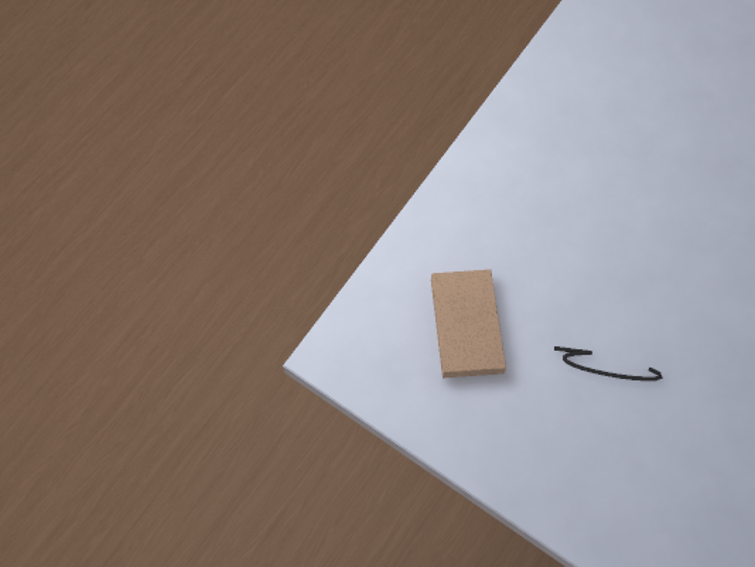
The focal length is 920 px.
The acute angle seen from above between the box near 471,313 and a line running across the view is 85°.
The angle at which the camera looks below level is 66°.
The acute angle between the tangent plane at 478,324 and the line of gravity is 90°.
